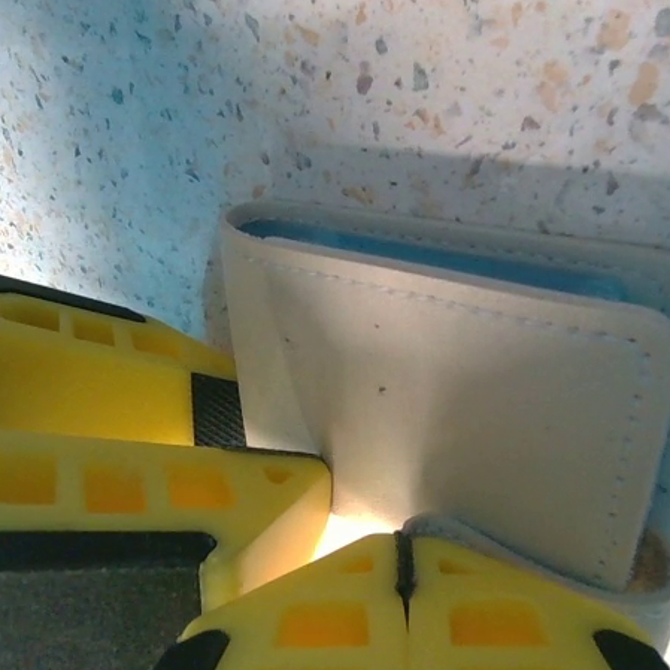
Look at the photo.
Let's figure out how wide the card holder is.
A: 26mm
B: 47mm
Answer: B: 47mm
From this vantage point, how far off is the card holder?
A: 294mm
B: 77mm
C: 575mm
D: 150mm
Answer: B: 77mm
